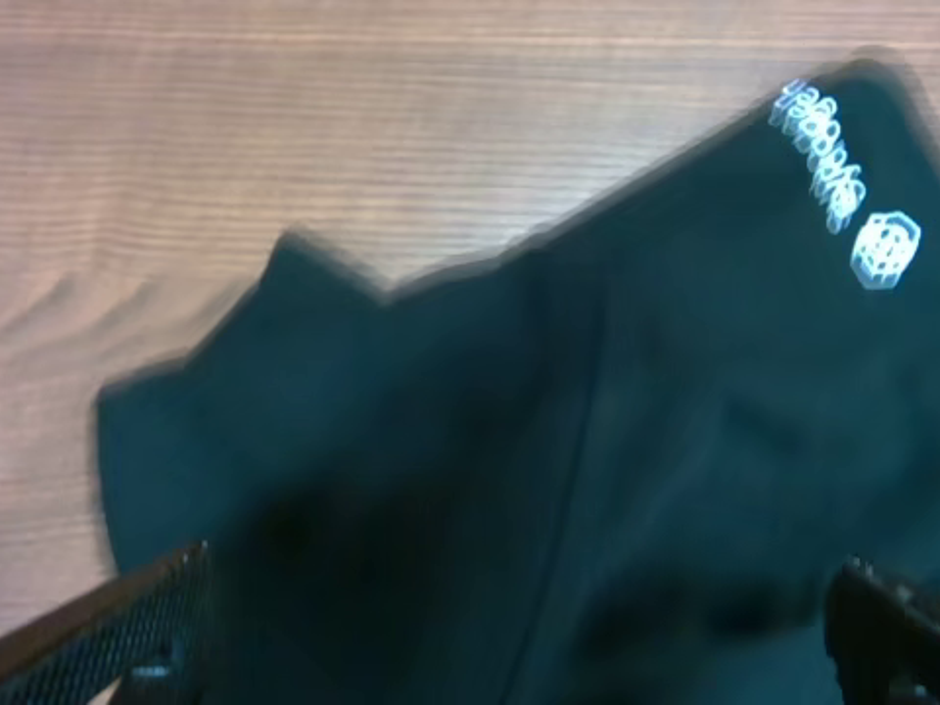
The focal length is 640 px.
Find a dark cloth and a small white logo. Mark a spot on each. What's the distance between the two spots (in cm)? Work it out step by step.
Dark cloth: pixel (535, 470), depth ≈ 21.2 cm
Small white logo: pixel (888, 241), depth ≈ 21.7 cm
Gap in the image plane ≈ 14.4 cm
Depth gap = 21.7 - 21.2 = 0.5 cm
Distance = sqrt(gap in the image plane^2 + depth gap^2) = sqrt(14.4^2 + 0.5^2) = 14.4 cm
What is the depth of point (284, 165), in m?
0.231
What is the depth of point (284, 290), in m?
0.223
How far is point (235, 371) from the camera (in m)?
0.216
